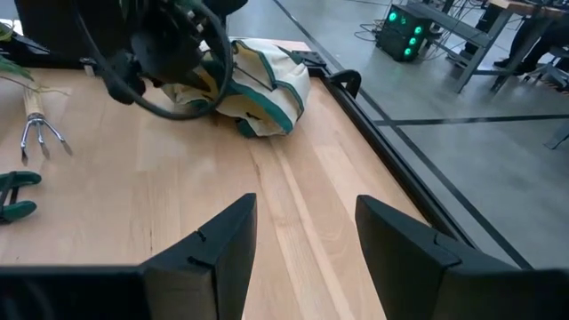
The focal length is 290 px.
how much further forward from fingertips to the bag at x=276, y=91
A. 291.1 cm
B. 31.1 cm
C. 65.6 cm
D. 138.2 cm
B
what's the in-plane offset to the bag at x=276, y=91 from the tool tip's line
A. 2.0 cm to the left / 0.3 cm up
B. 2.0 cm to the right / 0.3 cm up
A
